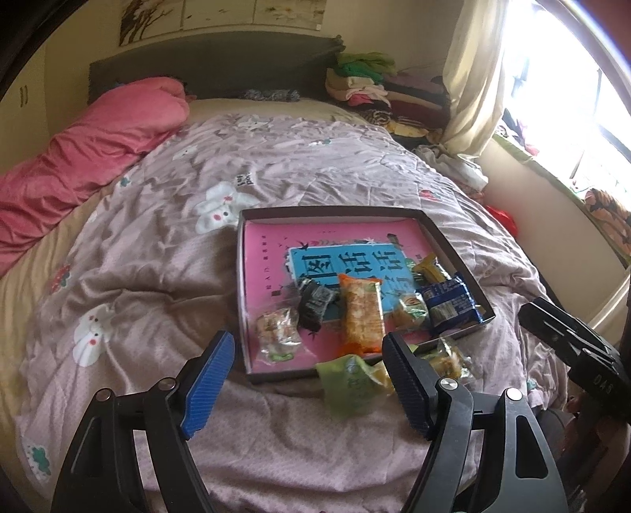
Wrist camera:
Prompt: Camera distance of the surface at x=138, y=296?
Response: Looks like 0.225 meters.

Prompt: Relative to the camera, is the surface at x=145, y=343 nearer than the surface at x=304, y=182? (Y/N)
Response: Y.

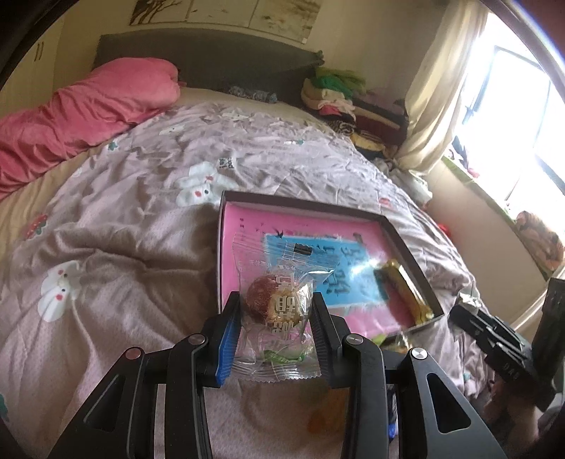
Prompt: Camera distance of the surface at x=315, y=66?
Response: Looks like 1.507 meters.

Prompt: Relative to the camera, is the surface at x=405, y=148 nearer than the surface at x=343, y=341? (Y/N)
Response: N.

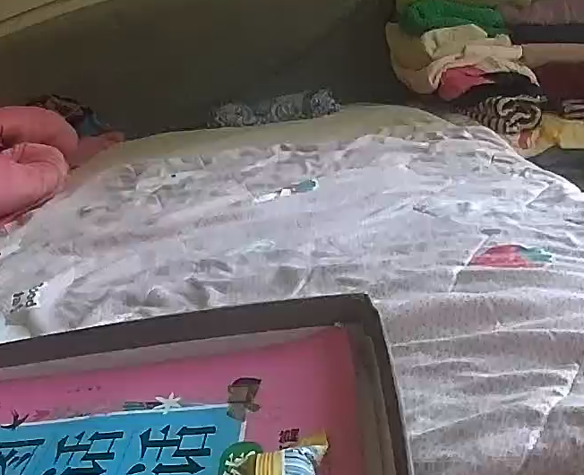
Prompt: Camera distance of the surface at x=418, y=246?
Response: Looks like 0.469 meters.

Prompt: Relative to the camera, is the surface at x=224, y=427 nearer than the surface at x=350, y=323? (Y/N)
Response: Y.

